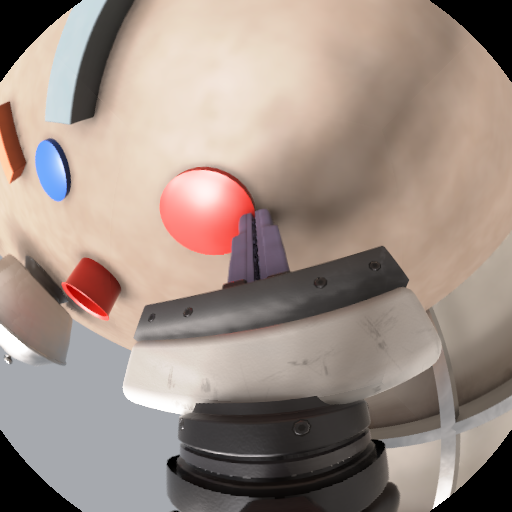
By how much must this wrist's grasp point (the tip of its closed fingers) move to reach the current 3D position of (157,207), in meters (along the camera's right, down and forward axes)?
(-0.094, -0.018, 0.005)

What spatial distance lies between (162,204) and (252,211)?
78mm

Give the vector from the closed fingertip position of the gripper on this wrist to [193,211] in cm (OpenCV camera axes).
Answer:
(-5.2, -0.9, -0.6)

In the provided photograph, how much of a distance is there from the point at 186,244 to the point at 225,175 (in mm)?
80

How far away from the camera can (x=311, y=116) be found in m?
0.10

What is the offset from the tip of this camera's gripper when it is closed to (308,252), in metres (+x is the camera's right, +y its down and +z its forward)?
(0.051, 0.024, 0.030)

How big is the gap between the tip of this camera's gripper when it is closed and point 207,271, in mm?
97

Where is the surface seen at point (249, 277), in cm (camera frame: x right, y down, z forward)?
(-0.3, 1.1, 9.1)

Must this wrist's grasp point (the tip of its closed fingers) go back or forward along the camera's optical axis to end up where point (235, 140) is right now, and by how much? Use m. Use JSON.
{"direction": "back", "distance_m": 0.038}

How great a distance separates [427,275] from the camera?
19.0 centimetres

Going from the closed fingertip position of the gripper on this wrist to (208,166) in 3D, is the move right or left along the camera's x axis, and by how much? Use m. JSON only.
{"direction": "left", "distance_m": 0.037}

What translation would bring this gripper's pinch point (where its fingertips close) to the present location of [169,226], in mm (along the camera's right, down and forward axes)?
(-80, 1, 6)

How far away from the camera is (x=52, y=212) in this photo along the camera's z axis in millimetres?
158

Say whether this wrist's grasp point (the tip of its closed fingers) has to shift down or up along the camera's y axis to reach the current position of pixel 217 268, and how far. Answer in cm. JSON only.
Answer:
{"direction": "down", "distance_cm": 4.2}

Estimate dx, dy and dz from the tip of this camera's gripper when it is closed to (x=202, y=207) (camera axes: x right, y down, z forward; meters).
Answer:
(-0.043, -0.011, -0.009)

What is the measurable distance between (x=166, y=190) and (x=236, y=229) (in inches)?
2.66

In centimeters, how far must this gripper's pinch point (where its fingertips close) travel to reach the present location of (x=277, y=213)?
1.9

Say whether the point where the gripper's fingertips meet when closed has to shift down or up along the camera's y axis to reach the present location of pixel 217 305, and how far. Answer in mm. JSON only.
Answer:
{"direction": "down", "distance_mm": 46}

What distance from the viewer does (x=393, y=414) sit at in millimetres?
277

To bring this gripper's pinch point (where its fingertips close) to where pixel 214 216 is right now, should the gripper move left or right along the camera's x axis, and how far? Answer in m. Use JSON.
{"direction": "left", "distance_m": 0.035}
